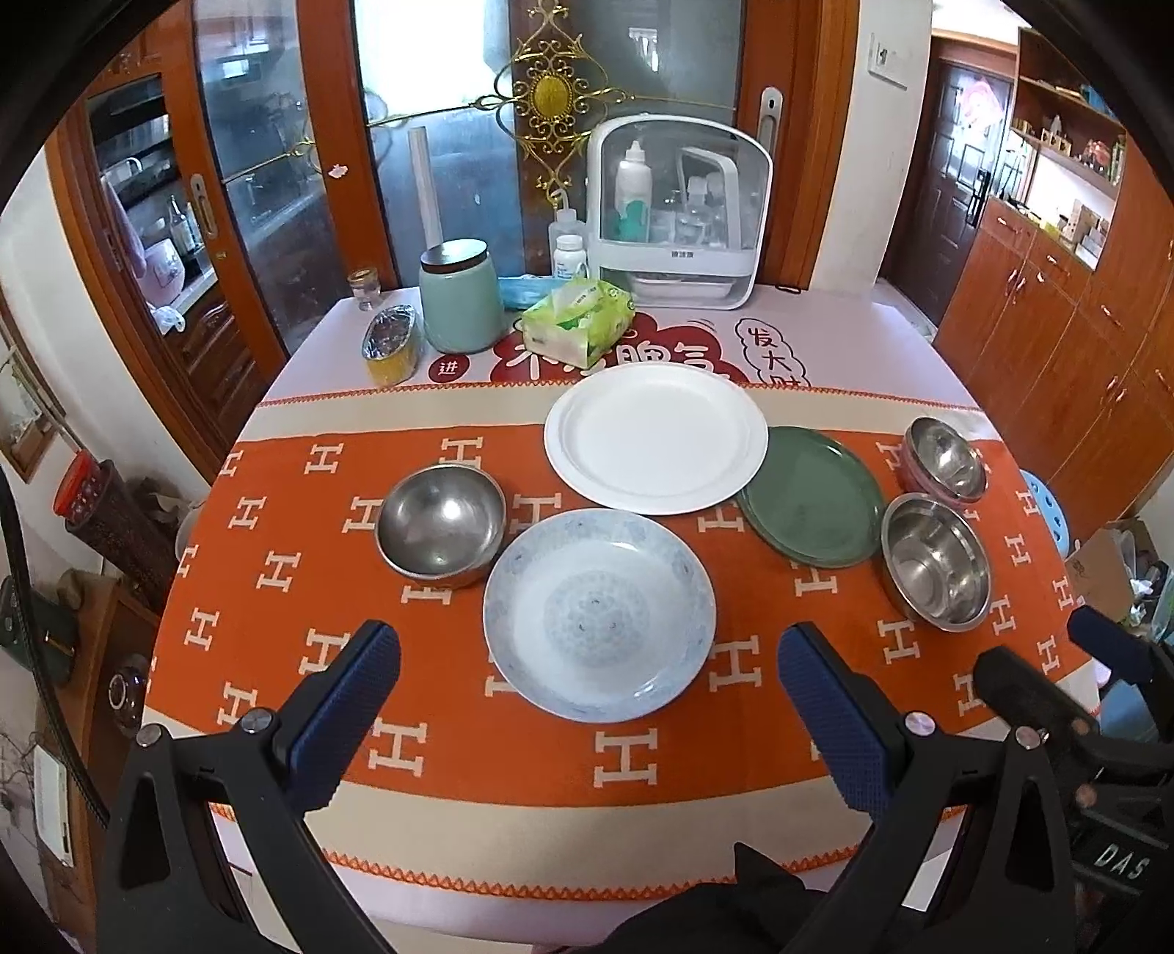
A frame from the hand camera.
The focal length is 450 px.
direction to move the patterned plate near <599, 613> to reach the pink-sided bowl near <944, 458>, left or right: right
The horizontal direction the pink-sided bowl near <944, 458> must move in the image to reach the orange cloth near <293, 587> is left.
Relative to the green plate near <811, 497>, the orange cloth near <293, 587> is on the left in the image.
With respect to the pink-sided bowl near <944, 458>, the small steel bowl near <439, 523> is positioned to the left in the frame.
